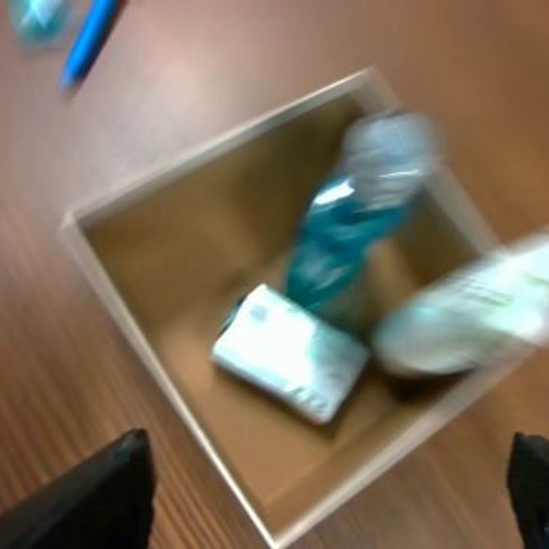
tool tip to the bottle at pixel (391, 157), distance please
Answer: 126 mm
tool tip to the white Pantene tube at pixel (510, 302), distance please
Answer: 108 mm
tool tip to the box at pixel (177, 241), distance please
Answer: 272 mm
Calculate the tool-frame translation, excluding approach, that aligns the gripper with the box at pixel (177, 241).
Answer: left 115 mm, down 49 mm
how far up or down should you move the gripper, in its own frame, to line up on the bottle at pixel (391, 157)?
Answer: up 32 mm
